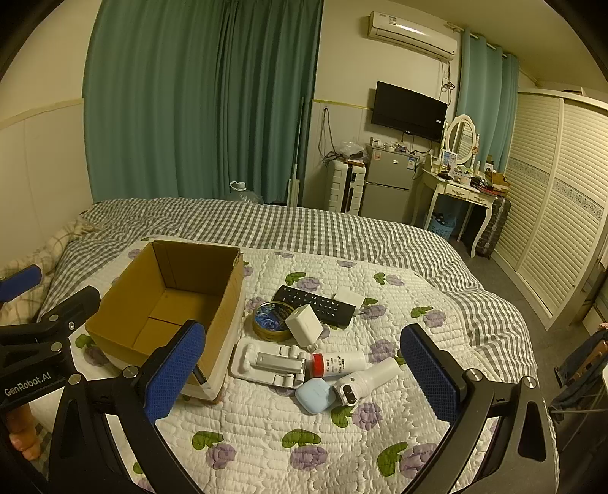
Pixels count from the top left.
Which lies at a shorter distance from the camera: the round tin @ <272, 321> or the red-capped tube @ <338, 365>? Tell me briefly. The red-capped tube sits closer.
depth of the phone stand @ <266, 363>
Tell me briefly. Approximately 30.7 centimeters.
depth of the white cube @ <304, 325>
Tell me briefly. Maybe 33.9 centimeters.
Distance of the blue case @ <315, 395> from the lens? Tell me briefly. The camera is 28.6 centimeters from the blue case @ <315, 395>.
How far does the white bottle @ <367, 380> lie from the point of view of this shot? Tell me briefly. Approximately 28.6 centimeters.
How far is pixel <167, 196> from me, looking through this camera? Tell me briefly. Roughly 143.4 centimeters.
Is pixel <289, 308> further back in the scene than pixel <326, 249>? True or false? False.
